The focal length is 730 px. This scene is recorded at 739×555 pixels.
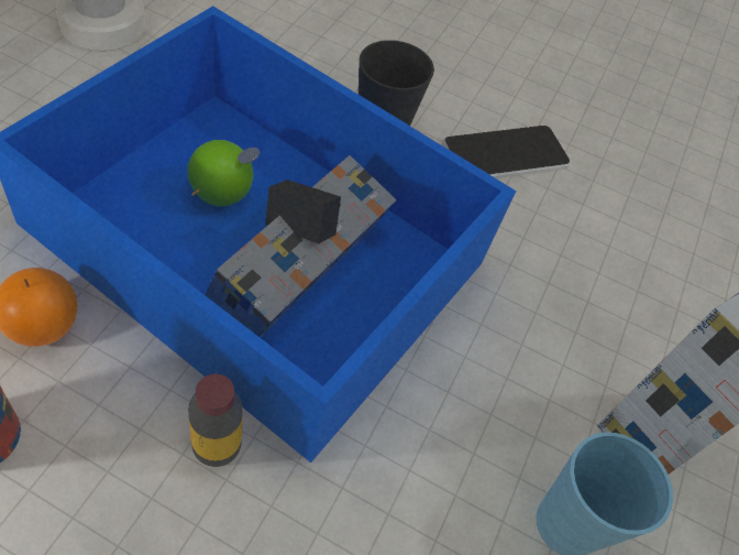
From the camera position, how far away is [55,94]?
861mm

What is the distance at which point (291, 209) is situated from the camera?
69.2 centimetres

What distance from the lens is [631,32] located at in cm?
111.6

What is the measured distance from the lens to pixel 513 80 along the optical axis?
100.7 cm

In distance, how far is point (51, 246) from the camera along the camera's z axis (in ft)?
2.364

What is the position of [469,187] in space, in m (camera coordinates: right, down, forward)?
(0.099, -0.090, 0.735)

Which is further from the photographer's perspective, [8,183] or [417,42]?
[417,42]

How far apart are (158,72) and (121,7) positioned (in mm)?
197

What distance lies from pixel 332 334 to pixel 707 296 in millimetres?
429

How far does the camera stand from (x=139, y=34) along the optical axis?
3.065ft

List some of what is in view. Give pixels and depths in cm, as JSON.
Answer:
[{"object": "cup", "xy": [609, 492], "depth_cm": 63.4}, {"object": "bottle", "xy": [216, 421], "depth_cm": 56.8}, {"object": "box", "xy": [721, 372], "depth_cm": 56.6}]

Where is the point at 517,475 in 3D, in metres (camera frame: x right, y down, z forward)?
(0.135, 0.180, 0.675)

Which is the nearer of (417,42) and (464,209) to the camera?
(464,209)

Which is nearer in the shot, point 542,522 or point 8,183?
point 542,522

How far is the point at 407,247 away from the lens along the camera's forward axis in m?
0.805

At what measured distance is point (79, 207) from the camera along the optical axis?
0.622 m

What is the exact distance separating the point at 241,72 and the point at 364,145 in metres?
0.179

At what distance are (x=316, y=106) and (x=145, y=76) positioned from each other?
18.5cm
